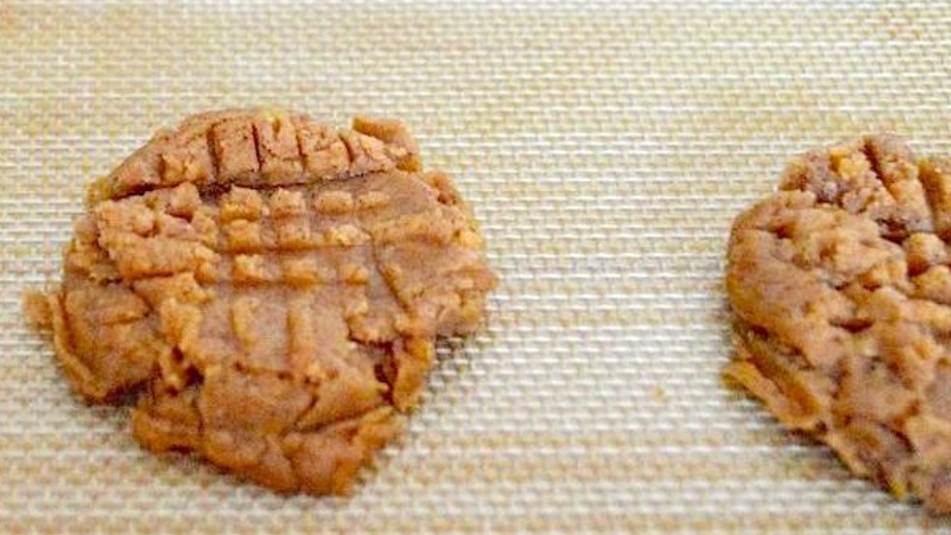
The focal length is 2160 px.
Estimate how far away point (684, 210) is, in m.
0.32
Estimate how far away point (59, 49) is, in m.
0.34
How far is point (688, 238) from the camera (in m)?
0.31
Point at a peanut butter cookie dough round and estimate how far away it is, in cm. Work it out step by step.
Pixel: (268, 291)
Edges: (43, 328), (480, 259)
Apparent size = sqrt((480 - 43)^2 + (328 - 259)^2) = 442 px
Real size ≈ 6.0 cm
Distance = focal length * real size / apparent size = 2160 * 6.0 / 442 = 29.3 cm
